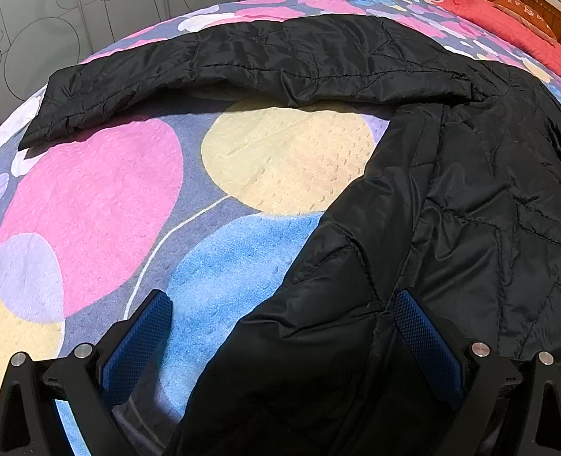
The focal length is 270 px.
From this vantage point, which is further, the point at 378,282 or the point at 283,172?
the point at 283,172

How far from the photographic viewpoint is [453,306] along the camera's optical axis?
94mm

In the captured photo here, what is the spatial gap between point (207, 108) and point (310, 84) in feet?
0.24

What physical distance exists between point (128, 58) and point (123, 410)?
0.26 meters

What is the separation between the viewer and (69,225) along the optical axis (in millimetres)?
120

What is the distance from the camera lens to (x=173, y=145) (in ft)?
0.50

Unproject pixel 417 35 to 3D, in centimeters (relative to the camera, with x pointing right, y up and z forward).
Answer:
(13.4, 18.8, 19.1)

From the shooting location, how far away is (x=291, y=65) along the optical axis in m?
0.17

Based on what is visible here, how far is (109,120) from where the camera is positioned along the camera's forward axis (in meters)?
0.17

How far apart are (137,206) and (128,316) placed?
0.190 feet

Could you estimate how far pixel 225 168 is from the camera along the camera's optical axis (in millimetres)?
142

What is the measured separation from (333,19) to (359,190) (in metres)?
0.21

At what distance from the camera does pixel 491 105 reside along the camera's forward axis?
0.502 ft

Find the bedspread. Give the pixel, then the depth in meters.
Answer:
(98, 205), 0.127 meters

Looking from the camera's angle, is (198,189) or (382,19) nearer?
(198,189)

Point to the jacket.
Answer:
(482, 219)

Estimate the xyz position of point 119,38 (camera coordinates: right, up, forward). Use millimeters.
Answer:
(-1051, 1209, 1200)

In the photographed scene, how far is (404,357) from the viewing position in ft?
0.29

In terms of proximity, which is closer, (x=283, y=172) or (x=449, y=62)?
(x=283, y=172)
